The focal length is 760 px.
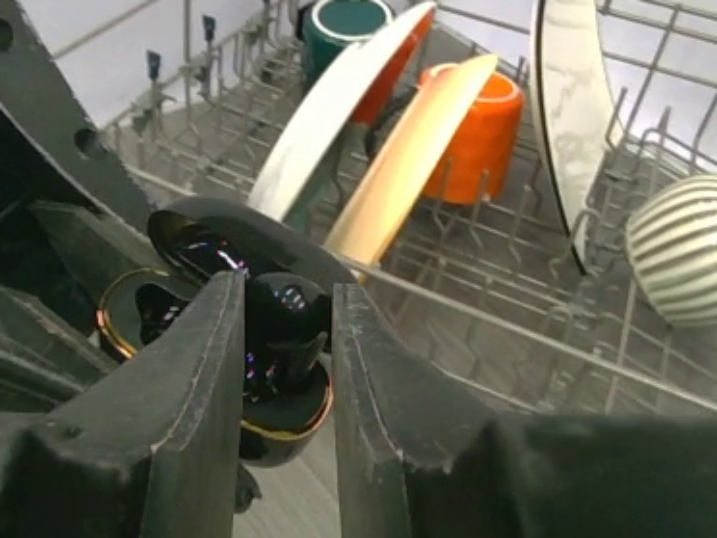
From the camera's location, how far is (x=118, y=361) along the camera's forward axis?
0.159 meters

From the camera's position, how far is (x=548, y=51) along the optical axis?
0.494m

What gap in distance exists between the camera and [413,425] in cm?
8.1

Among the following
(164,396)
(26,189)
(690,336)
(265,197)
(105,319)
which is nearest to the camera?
(164,396)

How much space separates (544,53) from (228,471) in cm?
41.4

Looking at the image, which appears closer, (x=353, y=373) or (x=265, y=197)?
(x=353, y=373)

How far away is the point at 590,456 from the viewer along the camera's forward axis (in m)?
0.035

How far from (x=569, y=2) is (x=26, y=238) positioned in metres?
0.470

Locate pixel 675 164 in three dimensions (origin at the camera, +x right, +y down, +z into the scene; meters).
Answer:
(0.296, -0.098, 0.724)

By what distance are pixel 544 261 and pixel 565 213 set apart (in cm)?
7.6

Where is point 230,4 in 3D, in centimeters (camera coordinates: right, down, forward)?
(-13.1, -27.1, 74.9)

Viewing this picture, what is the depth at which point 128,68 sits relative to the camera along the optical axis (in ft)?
2.346

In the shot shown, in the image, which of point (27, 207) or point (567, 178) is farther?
point (567, 178)

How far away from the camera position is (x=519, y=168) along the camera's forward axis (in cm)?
64.2

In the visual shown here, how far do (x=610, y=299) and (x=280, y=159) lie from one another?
295mm

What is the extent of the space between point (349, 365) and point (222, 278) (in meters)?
0.046

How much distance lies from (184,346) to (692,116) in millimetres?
720

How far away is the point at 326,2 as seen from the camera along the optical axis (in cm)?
64.6

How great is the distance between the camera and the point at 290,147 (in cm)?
39.4

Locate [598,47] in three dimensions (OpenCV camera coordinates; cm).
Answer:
(19.7, -18.3, 62.3)

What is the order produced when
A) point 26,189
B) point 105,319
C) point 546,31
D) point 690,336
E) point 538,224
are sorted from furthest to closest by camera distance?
point 538,224
point 690,336
point 546,31
point 26,189
point 105,319

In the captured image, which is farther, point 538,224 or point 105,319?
point 538,224

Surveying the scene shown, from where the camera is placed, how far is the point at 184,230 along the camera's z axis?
166mm
